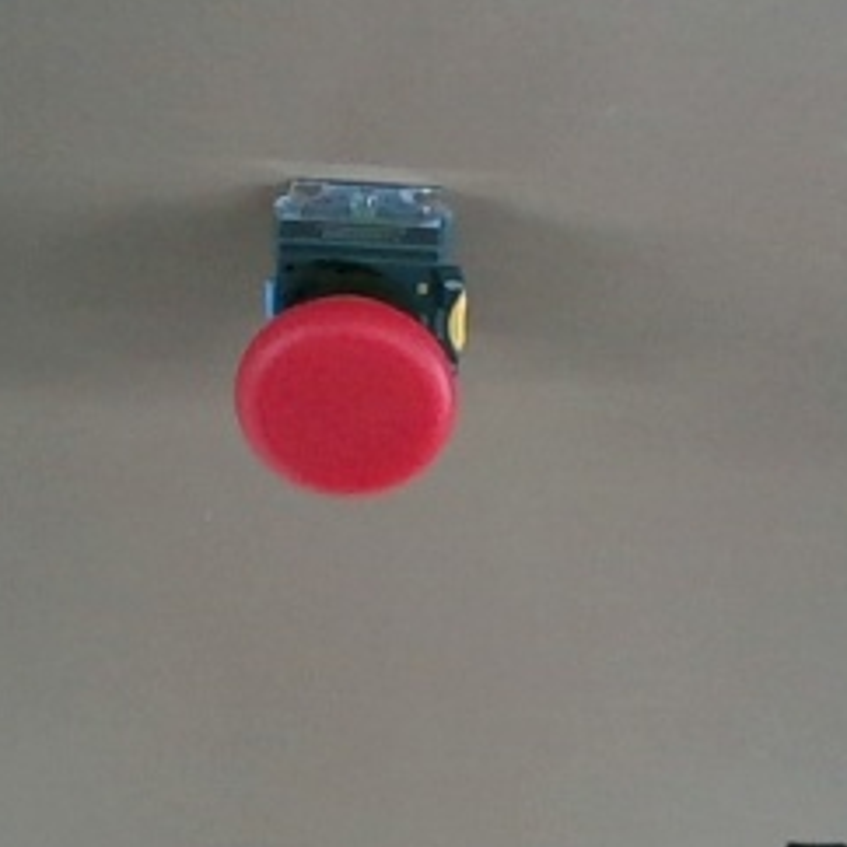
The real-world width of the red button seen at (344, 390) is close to 0.04 meters.
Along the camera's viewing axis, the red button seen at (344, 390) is 0.24 meters out.
